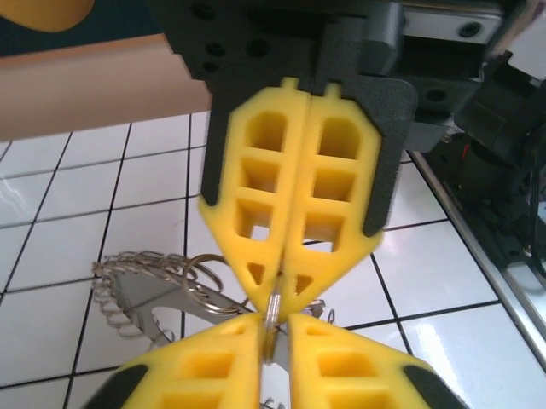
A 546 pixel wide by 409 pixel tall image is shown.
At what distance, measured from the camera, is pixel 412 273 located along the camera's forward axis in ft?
1.11

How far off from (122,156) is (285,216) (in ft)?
1.57

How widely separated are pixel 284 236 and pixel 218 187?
0.074 feet

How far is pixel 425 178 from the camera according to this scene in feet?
1.38

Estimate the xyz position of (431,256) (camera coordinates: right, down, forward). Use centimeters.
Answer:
(16.6, 5.2, 34.9)

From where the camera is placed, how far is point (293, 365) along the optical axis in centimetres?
6.4

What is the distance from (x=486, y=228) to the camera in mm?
355

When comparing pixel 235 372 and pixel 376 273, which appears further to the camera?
pixel 376 273

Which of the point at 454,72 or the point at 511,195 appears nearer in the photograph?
the point at 454,72

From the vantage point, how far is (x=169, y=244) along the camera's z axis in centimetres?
38.8

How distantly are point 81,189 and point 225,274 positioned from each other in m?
0.26

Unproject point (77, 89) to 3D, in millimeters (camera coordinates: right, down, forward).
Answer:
(-327, -197, 564)

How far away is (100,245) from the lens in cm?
39.6

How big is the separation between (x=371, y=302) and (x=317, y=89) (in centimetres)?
27.8

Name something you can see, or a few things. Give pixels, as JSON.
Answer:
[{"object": "keyring", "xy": [272, 331]}]

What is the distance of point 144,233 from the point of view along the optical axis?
1.325 feet

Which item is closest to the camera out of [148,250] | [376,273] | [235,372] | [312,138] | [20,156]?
[235,372]

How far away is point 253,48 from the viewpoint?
98 mm
